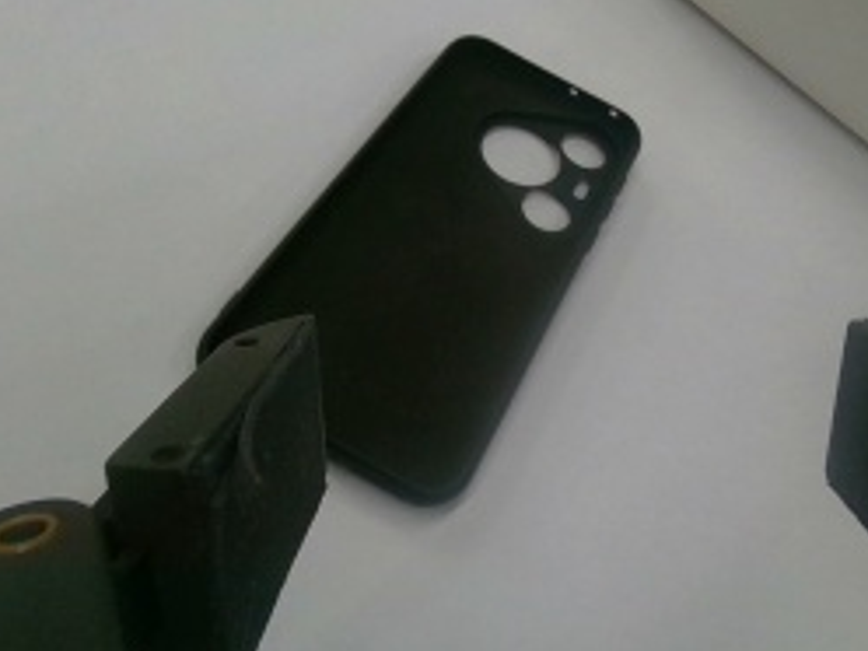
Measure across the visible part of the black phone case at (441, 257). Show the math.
Real size ≈ 7.9 cm
Opposite edges: (338, 179), (540, 331)
Apparent size = sqrt((540 - 338)^2 + (331 - 179)^2) = 253 px
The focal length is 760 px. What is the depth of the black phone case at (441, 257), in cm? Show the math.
Distance = focal length * real size / apparent size = 760 * 7.9 / 253 = 23.7 cm
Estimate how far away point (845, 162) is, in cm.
32.1
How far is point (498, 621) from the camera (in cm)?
18.9
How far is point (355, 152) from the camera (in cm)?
25.2
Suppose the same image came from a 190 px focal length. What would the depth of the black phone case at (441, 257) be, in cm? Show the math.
Distance = focal length * real size / apparent size = 190 * 7.9 / 253 = 5.9 cm
